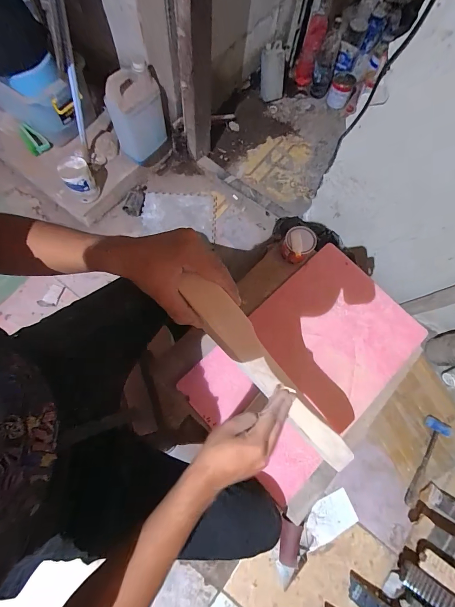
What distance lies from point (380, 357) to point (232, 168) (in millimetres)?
1029

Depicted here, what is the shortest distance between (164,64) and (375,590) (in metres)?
1.783

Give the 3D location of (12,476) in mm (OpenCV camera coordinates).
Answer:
(-247, 198, 352)

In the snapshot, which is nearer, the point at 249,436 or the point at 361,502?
the point at 249,436

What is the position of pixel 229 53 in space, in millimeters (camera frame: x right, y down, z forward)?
(8, -1018, 1247)

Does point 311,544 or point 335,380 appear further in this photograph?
point 311,544

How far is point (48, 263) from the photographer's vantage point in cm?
38.4

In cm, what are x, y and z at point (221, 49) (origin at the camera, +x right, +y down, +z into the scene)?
(-2.5, -102.9, 124.1)

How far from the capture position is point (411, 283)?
41.44 inches

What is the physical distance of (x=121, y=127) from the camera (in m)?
1.106

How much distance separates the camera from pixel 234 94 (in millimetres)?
1453

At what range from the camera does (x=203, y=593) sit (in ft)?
2.963

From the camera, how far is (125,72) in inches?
38.14

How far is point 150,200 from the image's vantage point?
50.69 inches

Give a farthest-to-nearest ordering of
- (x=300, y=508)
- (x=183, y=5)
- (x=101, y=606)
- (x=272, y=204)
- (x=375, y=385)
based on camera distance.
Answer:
1. (x=272, y=204)
2. (x=183, y=5)
3. (x=375, y=385)
4. (x=300, y=508)
5. (x=101, y=606)

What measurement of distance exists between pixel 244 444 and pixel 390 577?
94.6cm

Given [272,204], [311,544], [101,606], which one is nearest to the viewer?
[101,606]

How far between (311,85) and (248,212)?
0.730m

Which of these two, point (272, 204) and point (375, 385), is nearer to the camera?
point (375, 385)

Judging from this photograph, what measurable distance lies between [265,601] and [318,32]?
214.7 cm

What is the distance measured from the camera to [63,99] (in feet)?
3.583

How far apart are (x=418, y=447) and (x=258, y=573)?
2.097 feet

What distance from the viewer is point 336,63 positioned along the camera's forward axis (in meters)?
1.384
